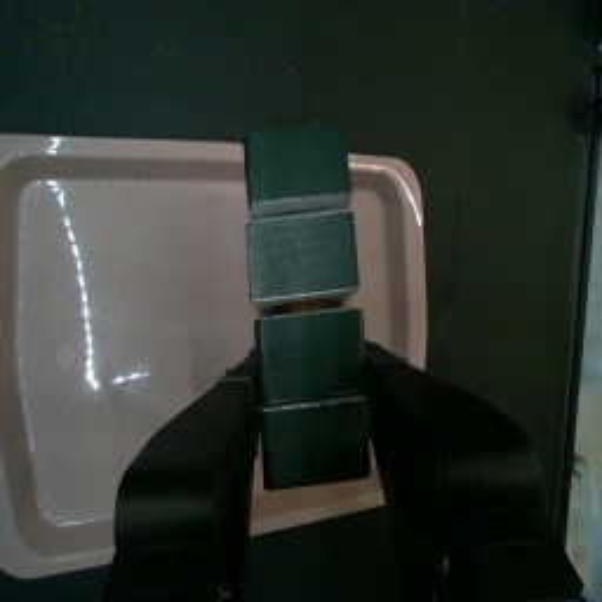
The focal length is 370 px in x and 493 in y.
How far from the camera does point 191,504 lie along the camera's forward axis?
0.069m

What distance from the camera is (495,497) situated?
7.2cm

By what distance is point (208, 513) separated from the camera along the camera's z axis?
0.069 metres

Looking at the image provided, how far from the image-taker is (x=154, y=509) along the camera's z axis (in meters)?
0.069

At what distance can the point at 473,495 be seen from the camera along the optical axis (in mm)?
72
